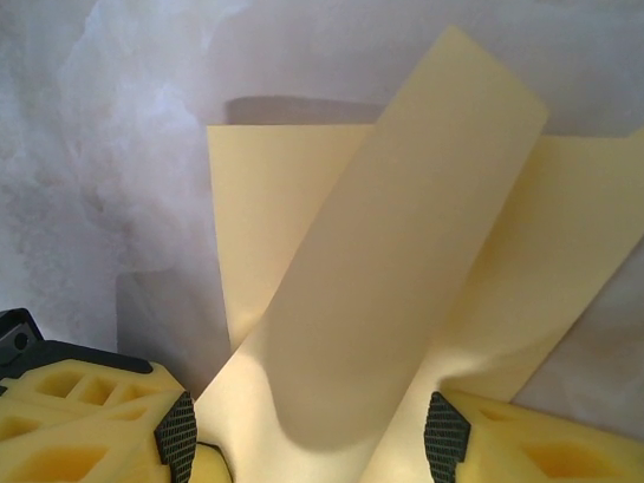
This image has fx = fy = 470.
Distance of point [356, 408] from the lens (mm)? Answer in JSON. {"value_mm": 98}
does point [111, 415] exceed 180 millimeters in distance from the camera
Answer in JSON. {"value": false}
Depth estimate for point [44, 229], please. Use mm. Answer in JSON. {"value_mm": 191}
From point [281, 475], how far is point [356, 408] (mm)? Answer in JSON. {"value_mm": 31}
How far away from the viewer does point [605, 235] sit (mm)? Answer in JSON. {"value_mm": 68}
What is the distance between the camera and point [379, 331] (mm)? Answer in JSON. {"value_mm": 90}
